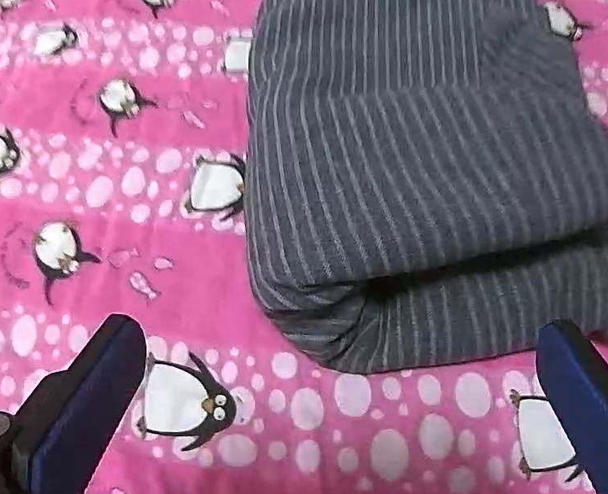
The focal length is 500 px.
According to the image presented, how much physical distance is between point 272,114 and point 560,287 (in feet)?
0.628

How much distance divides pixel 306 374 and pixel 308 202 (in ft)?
0.298

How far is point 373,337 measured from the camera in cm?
25.6

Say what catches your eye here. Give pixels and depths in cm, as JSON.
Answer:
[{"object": "pink penguin blanket", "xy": [23, 181], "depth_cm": 32.5}, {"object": "folded grey striped garment", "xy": [422, 155], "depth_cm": 23.6}]

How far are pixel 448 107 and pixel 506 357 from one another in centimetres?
13.8

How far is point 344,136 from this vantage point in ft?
0.827

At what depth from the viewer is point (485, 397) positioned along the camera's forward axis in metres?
0.244

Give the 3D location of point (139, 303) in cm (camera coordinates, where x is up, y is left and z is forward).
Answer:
(-3.4, 9.6, 28.2)

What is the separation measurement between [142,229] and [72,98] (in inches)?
5.86

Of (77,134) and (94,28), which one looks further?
(94,28)

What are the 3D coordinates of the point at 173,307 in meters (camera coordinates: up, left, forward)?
(-0.035, 0.075, 0.282)

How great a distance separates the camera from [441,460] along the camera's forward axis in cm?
23.1

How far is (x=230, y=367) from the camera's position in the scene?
0.863 ft

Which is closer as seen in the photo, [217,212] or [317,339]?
[317,339]

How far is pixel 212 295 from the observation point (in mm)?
286

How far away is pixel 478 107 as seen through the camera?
0.241 metres

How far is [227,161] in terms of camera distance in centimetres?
33.8

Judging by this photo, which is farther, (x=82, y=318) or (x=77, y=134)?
(x=77, y=134)
